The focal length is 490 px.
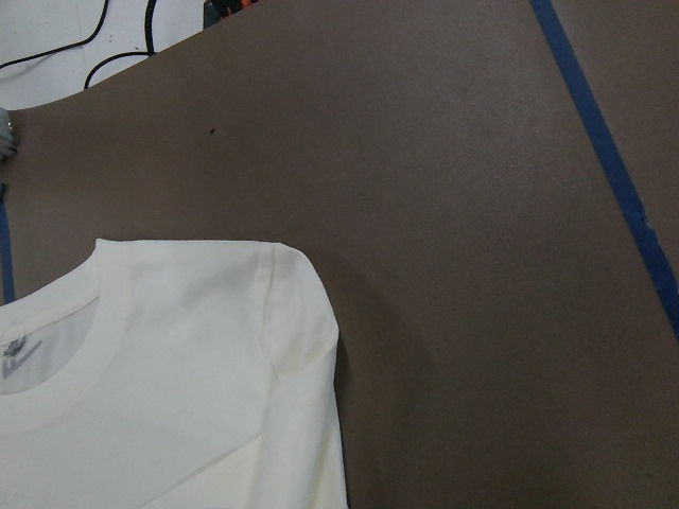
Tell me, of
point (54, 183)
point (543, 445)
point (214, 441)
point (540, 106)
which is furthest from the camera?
point (54, 183)

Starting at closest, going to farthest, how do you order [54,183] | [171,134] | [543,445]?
1. [543,445]
2. [171,134]
3. [54,183]

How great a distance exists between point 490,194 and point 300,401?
0.156 meters

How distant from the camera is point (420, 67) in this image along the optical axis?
0.296 meters

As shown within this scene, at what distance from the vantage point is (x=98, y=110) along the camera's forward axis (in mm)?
364

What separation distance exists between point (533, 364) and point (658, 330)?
6.0 centimetres

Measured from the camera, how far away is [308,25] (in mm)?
324

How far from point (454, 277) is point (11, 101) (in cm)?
54.6

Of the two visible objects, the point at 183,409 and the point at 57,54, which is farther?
the point at 57,54

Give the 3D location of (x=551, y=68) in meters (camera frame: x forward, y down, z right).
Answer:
(0.273, -0.103, 0.117)

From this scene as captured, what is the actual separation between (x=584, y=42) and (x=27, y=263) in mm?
394

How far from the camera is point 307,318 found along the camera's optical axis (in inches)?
11.32

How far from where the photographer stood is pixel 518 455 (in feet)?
0.795

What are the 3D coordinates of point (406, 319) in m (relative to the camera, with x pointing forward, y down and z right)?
(0.271, 0.037, 0.036)

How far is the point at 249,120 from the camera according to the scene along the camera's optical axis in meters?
0.324

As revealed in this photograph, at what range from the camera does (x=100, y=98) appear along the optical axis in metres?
0.366

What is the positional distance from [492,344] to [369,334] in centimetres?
6.6

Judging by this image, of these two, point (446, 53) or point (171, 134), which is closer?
point (446, 53)

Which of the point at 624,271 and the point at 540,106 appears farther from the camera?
the point at 540,106

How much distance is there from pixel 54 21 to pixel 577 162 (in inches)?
22.63

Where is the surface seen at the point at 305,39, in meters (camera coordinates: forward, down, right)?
(0.323, -0.141, -0.024)

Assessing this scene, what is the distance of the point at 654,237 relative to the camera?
0.242 meters

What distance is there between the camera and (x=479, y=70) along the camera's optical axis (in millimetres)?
285
